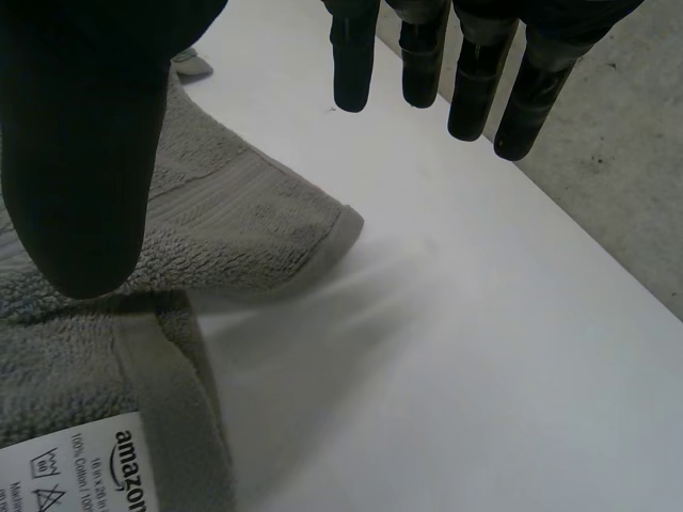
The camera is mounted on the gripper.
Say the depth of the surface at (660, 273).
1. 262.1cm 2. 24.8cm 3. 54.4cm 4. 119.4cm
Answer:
3. 54.4cm
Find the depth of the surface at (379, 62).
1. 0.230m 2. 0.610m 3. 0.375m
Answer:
2. 0.610m
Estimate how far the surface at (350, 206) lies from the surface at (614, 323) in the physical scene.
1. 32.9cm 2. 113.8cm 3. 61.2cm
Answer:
1. 32.9cm
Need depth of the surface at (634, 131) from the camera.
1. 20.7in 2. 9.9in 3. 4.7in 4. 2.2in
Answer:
1. 20.7in
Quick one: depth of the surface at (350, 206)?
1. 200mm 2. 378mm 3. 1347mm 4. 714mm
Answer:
2. 378mm
